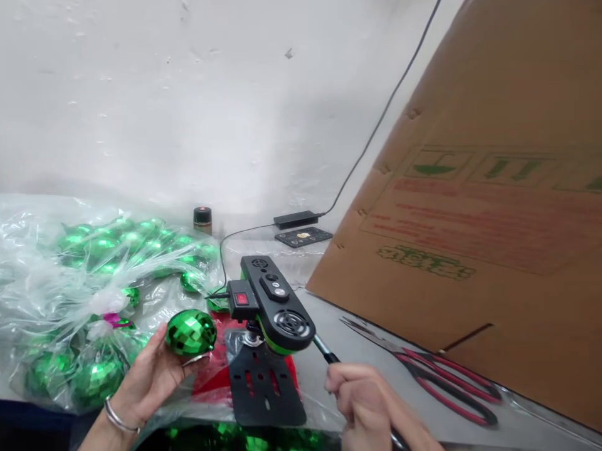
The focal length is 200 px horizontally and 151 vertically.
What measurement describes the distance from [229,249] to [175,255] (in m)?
0.145

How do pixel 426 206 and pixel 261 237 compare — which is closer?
pixel 426 206

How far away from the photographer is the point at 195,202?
658 mm

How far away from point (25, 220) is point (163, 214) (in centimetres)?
45.0

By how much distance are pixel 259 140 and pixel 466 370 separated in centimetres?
80.5

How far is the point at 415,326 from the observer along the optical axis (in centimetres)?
52.5

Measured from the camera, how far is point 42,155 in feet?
1.075

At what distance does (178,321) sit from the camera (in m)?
0.235

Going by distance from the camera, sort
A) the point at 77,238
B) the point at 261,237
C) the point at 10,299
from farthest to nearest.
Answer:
the point at 261,237 → the point at 77,238 → the point at 10,299

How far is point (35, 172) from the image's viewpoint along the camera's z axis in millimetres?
334

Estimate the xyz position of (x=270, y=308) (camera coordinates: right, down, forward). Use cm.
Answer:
(-3.2, 12.7, 23.7)

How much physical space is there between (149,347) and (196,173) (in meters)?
0.630

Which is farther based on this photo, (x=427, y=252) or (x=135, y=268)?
(x=427, y=252)

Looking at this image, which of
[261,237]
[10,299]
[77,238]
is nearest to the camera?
[10,299]

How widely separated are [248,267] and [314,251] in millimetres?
314

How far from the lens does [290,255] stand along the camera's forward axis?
54.9 cm

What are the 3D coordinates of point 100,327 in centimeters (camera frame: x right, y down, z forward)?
(-27.2, 20.6, 19.3)

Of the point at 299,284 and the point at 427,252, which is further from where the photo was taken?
the point at 299,284

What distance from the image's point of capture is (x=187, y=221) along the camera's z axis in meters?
0.691

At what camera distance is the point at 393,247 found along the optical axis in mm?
465

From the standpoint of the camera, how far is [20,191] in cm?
32.8

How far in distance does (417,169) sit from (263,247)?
0.338 metres

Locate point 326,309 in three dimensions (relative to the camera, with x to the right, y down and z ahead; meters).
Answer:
(0.051, 0.265, 0.547)
